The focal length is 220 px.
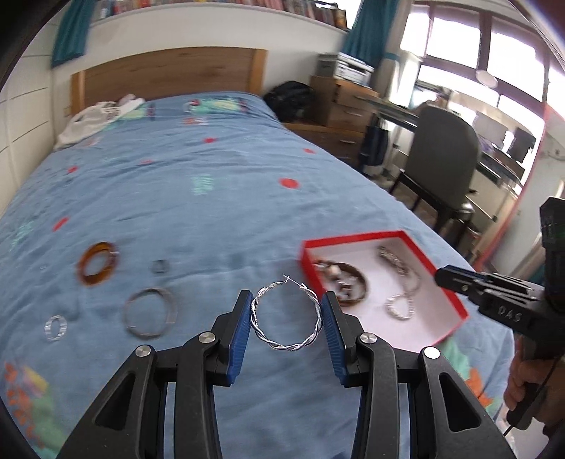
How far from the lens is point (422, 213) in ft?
5.207

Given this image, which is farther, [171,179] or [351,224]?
[171,179]

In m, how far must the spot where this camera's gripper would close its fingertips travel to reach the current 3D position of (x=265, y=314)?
0.124

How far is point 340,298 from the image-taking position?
271mm

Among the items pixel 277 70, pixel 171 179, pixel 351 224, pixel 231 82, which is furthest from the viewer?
pixel 277 70

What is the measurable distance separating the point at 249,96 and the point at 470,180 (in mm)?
1378

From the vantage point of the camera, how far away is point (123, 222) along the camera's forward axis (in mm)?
309

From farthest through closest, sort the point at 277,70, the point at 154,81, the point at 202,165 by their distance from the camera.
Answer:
1. the point at 277,70
2. the point at 154,81
3. the point at 202,165

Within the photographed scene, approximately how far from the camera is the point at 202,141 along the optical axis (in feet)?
2.175

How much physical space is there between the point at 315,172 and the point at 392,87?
170.9cm

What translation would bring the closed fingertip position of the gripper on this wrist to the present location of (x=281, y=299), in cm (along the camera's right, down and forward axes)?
(-0.7, 3.7, 13.0)

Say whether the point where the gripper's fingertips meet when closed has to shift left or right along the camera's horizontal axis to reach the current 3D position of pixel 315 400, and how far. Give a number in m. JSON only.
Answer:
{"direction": "right", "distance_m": 0.029}

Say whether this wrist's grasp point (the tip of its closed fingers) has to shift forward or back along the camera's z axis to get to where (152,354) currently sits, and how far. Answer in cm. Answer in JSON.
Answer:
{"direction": "back", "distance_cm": 7.2}

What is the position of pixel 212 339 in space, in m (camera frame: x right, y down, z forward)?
(-0.028, 0.037, 0.073)

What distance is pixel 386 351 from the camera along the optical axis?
65mm

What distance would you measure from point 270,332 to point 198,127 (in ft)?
2.938

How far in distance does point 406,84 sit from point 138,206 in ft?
7.338

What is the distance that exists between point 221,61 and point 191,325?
172.5 cm

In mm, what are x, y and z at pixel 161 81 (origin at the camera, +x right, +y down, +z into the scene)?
(-892, -1134, 1030)

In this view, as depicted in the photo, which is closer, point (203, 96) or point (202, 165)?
point (202, 165)

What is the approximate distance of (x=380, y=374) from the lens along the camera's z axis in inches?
2.13

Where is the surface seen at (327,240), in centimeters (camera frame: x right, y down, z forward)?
(5.8, -0.1, 31.7)

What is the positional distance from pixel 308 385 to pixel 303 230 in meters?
0.250

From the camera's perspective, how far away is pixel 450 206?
2.795 ft

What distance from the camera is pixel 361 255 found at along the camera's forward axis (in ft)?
1.147

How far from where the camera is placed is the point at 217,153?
23.06 inches
